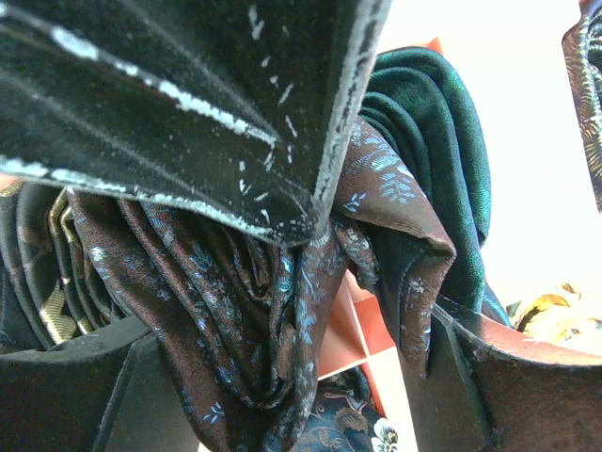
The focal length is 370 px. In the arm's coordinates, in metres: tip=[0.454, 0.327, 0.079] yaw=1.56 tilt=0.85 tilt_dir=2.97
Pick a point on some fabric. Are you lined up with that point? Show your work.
Fabric: pixel (581, 41)
Where the gripper would land if it went straight down: (305, 276)
Error right in the picture ≈ 0.112 m
Error up in the picture ≈ 0.095 m
Picture right, in the arm's axes = (cos(yaw), sin(yaw)) = (cos(1.56), sin(1.56)) = (0.011, 1.000)
Picture up, in the arm's axes = (-sin(yaw), cos(yaw)) = (-1.000, 0.011)
Move = error right × picture right + error up × picture up = 0.112 × (0.011, 1.000) + 0.095 × (-1.000, 0.011) = (-0.094, 0.113) m
New position = tip + move = (0.454, 0.327) + (-0.094, 0.113) = (0.360, 0.440) m
Length of the move = √((-0.094)² + 0.113²) = 0.147 m
Lined up (within 0.02 m)? 0.147 ≥ 0.02, so no
